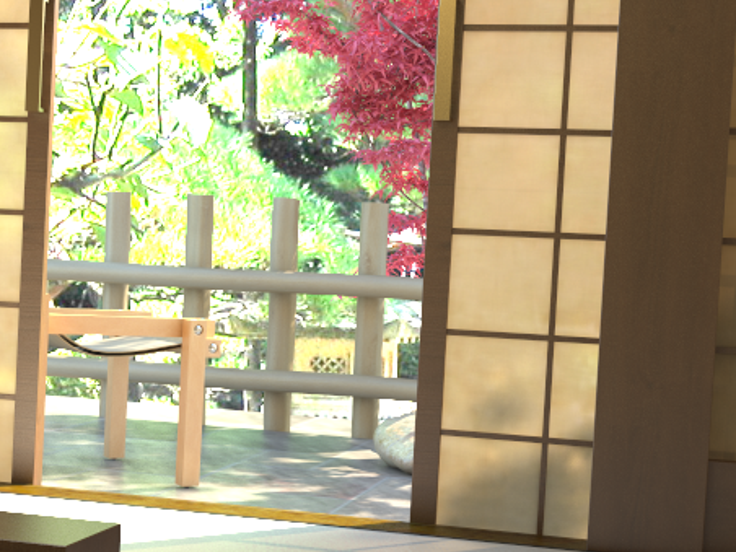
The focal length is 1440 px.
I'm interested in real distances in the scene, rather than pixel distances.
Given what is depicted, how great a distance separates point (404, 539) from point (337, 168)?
6695mm

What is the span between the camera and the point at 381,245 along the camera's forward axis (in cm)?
628

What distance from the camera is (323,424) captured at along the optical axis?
7.69 meters

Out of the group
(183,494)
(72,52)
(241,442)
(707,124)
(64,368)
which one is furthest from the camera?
(72,52)

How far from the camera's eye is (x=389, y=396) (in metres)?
6.15

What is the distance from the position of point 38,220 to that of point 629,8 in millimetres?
1617

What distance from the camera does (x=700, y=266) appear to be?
3.28m

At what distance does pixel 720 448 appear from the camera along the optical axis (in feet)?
11.0

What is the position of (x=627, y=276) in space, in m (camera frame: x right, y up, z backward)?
(0.59, 0.00, -3.31)

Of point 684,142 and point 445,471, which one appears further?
point 445,471

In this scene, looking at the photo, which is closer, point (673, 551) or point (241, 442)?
point (673, 551)

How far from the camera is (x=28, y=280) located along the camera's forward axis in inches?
151

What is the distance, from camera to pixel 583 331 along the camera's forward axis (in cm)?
353

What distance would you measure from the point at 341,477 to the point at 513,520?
4.97ft

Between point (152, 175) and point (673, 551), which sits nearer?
point (673, 551)

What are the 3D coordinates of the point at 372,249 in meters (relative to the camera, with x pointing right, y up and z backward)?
(0.02, 0.11, -6.27)

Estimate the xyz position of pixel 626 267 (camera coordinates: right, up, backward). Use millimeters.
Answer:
(581, 17, -3312)

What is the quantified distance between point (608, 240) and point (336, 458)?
7.97 feet

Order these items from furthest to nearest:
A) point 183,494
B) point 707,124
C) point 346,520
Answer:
point 183,494 > point 346,520 > point 707,124

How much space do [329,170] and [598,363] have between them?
6.64 metres

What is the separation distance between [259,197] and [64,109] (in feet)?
4.74

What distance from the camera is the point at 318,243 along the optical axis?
9.85 meters

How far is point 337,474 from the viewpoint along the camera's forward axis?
508cm
